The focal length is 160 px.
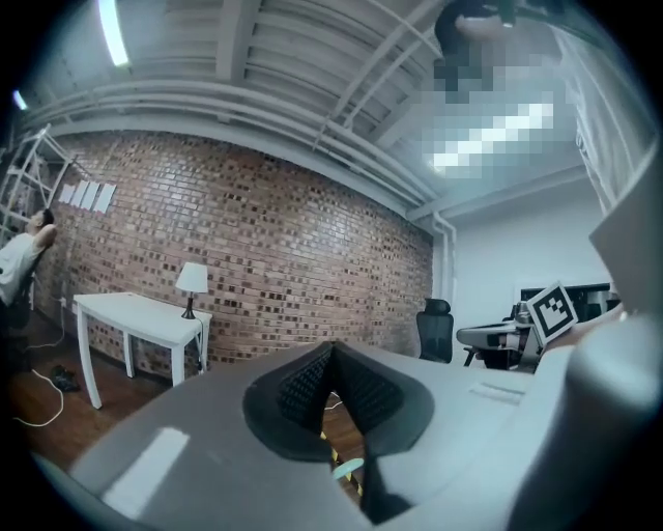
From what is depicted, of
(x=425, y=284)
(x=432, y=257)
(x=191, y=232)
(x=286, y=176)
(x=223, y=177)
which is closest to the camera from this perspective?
(x=191, y=232)

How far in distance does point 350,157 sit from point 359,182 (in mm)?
350

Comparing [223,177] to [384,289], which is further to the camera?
[384,289]

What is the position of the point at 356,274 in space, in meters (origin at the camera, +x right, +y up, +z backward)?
(0.291, -0.113, -1.710)

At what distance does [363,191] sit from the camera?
74.61 inches

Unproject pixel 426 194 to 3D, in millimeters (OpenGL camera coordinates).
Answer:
(1341, 979, -1883)

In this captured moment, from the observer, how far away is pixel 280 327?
1.287 meters

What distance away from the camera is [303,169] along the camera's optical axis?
154.0 cm

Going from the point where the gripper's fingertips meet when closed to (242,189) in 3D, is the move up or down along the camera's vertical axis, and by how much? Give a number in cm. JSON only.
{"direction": "up", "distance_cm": 74.2}

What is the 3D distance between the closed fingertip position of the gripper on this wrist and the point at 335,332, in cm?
155.4

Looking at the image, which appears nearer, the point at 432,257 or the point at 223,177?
the point at 223,177

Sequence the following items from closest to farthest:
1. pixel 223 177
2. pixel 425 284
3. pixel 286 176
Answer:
pixel 223 177
pixel 286 176
pixel 425 284

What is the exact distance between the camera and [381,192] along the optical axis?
2.057m

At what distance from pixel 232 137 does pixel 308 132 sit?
2.646 ft

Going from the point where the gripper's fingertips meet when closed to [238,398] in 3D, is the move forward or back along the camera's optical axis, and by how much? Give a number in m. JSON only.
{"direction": "back", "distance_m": 0.062}

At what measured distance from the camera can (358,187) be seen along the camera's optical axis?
1869 mm

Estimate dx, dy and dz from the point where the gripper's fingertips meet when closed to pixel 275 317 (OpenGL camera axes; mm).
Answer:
(-492, -415, -1166)

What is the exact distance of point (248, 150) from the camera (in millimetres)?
1278

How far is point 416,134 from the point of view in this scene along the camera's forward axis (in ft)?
4.522

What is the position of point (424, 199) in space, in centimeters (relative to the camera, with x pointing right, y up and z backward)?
(134.1, 92.6, -195.0)

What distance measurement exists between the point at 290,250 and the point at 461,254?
246.5cm

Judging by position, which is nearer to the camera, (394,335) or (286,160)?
(286,160)

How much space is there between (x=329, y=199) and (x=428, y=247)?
196.1cm

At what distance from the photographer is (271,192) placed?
4.490ft

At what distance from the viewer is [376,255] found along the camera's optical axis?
1873 millimetres

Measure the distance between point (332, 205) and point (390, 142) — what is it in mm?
940

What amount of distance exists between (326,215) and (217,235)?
1070 millimetres
